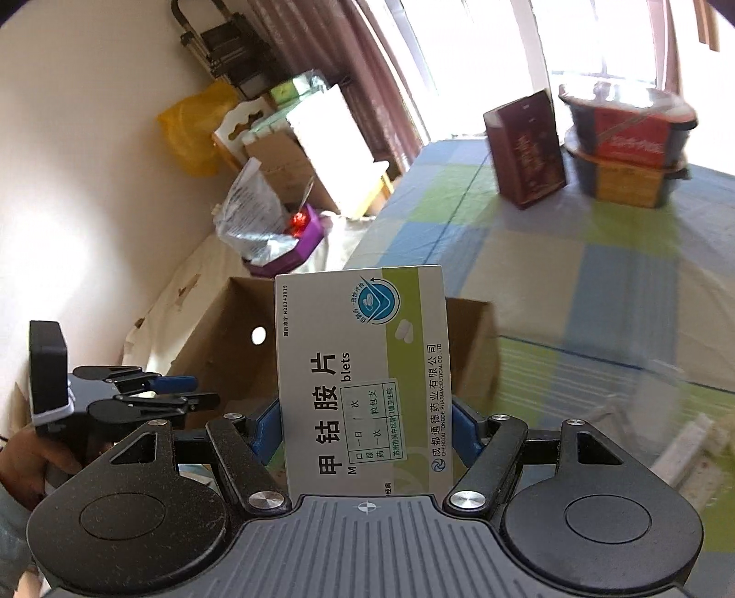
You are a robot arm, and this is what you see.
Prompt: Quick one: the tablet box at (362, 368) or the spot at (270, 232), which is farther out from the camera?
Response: The more distant is the spot at (270, 232).

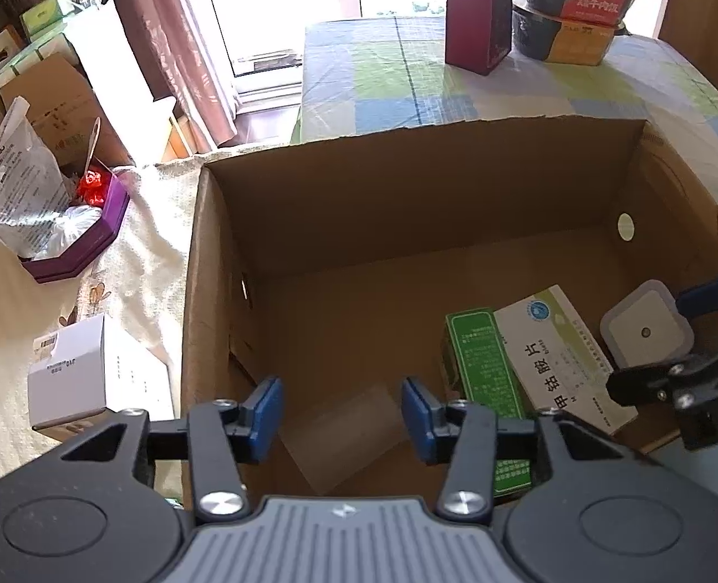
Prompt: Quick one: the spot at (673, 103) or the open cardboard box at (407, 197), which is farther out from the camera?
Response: The more distant is the spot at (673, 103).

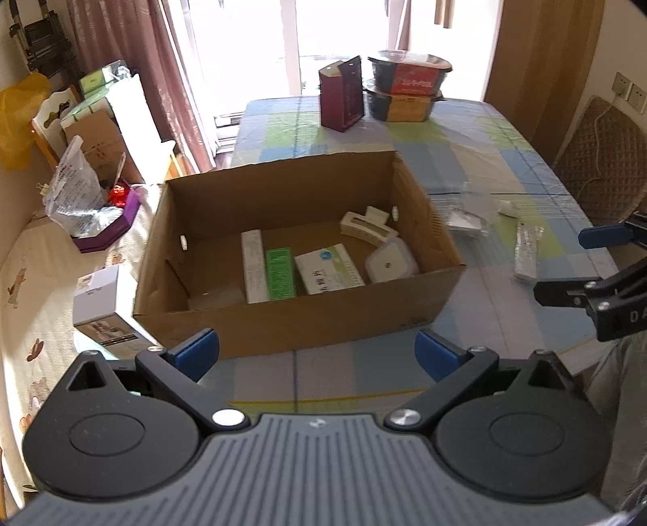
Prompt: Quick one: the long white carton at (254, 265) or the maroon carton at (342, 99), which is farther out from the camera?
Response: The more distant is the maroon carton.

